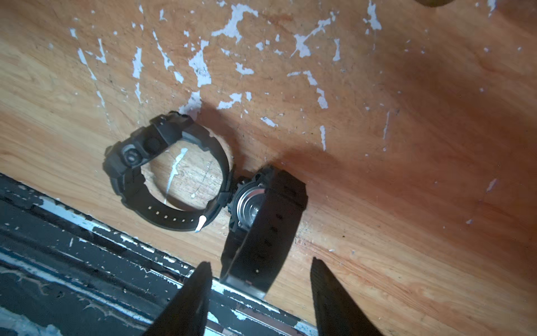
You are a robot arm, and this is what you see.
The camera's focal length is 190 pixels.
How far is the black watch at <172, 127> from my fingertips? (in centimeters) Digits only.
9.0
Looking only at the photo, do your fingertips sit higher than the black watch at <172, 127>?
no
